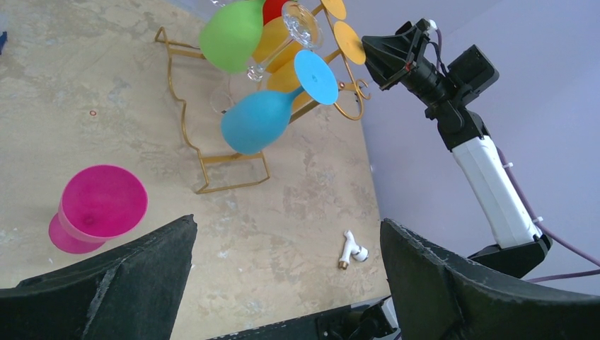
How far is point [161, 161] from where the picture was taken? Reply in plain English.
Looking through the camera, point [161, 161] is about 558 millimeters away.
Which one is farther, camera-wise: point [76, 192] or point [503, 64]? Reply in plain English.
Between point [76, 192] and point [503, 64], the greater distance from the camera belongs to point [503, 64].
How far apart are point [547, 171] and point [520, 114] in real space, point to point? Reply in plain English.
Between point [547, 171] and point [520, 114], the distance is 160 millimeters.
